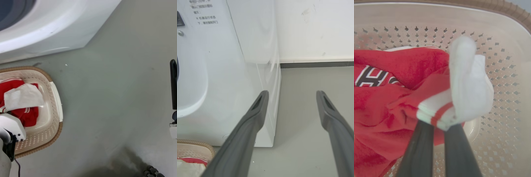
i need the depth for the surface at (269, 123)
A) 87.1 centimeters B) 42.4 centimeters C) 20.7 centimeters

B

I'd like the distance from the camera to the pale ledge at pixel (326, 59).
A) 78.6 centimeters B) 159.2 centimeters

A

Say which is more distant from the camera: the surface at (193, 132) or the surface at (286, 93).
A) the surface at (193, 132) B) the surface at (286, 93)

B

